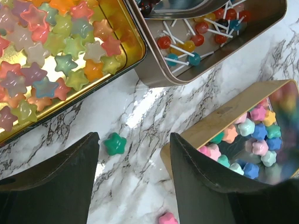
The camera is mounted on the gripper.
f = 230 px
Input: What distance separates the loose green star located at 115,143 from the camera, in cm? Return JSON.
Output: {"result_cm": 23.2}
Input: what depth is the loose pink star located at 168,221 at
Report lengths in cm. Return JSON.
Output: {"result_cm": 26.2}
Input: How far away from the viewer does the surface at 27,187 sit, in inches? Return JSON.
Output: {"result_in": 2.5}
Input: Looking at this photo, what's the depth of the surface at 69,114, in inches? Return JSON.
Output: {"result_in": 8.7}
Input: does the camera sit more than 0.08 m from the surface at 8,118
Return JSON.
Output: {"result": true}
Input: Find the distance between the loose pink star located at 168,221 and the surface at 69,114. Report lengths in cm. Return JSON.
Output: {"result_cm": 16.2}
